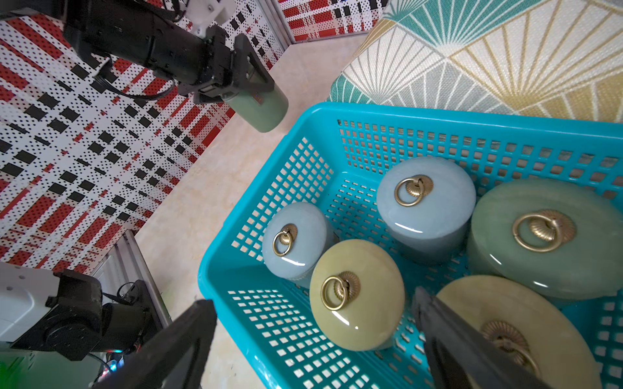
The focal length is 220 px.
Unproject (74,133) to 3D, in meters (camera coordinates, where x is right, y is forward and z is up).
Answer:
(-0.516, 0.471, 0.118)

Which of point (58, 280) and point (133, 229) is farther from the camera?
point (133, 229)

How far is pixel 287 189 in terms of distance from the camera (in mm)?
306

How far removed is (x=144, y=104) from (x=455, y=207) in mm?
686

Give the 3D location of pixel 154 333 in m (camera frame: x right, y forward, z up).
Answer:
(-0.263, 0.362, -0.220)

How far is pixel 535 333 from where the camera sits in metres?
0.121

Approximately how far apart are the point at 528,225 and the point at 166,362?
0.686ft

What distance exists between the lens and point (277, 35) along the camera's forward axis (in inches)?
29.13

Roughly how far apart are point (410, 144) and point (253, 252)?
0.762 ft

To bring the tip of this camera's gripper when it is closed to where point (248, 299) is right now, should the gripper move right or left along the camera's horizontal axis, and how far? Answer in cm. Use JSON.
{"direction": "left", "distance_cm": 7.0}

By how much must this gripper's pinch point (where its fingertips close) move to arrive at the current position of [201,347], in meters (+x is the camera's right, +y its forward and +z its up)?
(-0.045, -0.008, -0.007)

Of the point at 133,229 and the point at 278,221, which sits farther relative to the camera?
the point at 133,229

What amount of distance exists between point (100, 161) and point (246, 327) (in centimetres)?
57.7

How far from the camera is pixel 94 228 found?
1.774 ft

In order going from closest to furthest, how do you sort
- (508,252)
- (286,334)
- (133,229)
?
1. (508,252)
2. (286,334)
3. (133,229)

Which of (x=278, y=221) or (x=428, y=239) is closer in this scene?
(x=428, y=239)

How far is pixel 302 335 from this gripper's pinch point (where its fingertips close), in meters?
0.154

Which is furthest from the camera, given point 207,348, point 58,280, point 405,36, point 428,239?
point 58,280

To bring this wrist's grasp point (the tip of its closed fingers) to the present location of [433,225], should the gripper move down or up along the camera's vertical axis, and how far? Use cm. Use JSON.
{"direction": "up", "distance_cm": 2.5}

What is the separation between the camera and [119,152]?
21.04 inches

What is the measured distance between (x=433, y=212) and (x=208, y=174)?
1.706 ft

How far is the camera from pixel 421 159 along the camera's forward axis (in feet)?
0.697

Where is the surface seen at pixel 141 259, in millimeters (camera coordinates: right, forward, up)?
(-385, 490, -141)

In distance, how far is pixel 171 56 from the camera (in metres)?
0.253

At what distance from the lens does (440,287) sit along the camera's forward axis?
22.9 cm

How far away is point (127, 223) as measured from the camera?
586 millimetres

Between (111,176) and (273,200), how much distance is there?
0.506 meters
